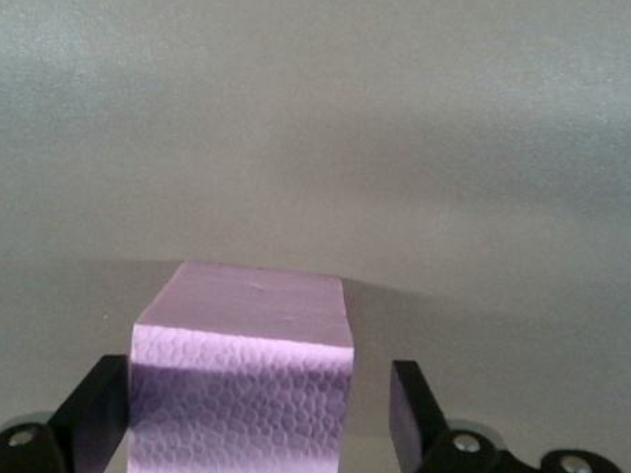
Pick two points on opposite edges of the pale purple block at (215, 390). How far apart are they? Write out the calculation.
Actual size ≈ 5.8 cm
Edges: (131, 388), (347, 394)
Apparent size = √((347 − 131)² + (394 − 388)²) = 216 px
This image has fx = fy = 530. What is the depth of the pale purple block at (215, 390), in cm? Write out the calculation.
Depth = focal length × actual size / apparent size = 530 × 5.8 / 216 = 14.2 cm
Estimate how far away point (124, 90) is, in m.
0.192
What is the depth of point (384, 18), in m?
0.185
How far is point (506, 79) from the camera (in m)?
0.186
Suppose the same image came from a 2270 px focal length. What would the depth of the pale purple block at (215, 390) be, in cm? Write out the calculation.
Depth = focal length × actual size / apparent size = 2270 × 5.8 / 216 = 61.0 cm
